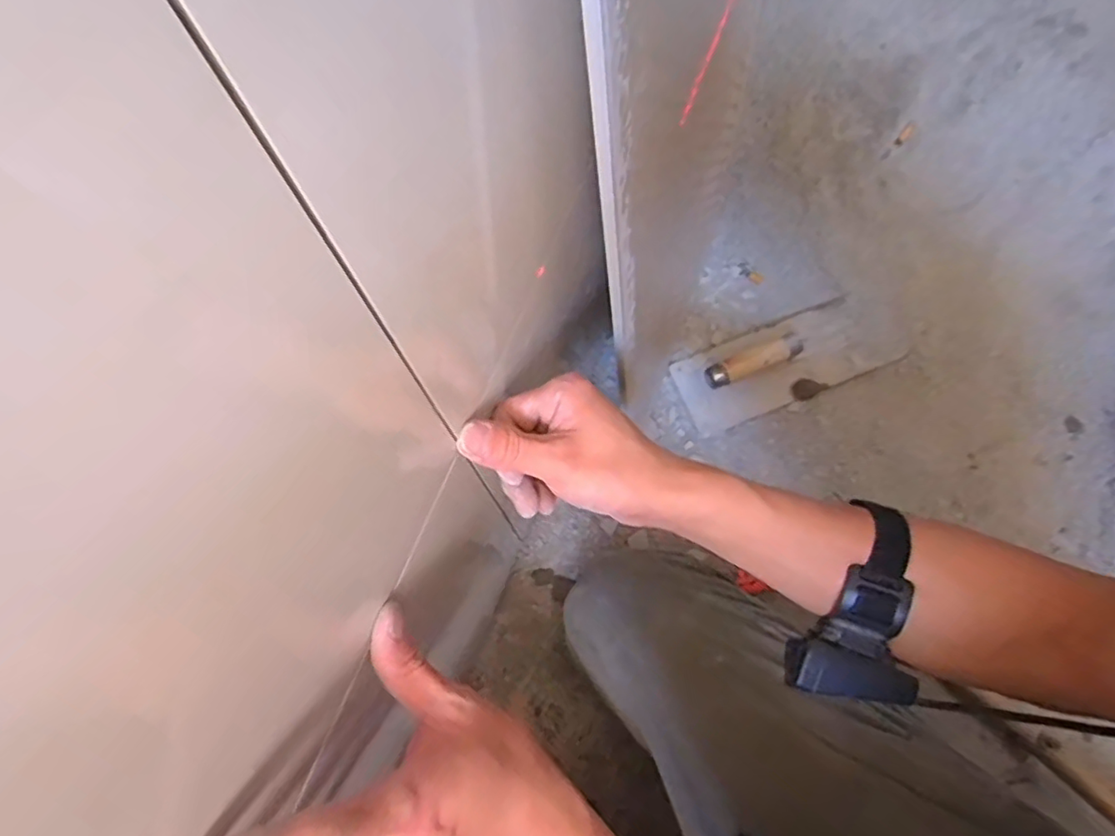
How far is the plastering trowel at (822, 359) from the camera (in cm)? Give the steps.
Endpoints: (683, 404), (893, 316)
True span ≈ 28.6 cm
Span in pixels = √((893 − 683)² + (404 − 316)²) = 228 px
Focal length ≈ 620 px
Depth = focal length × true span ÷ span in pixels = 620 × 28.6 ÷ 228 = 77.8 cm
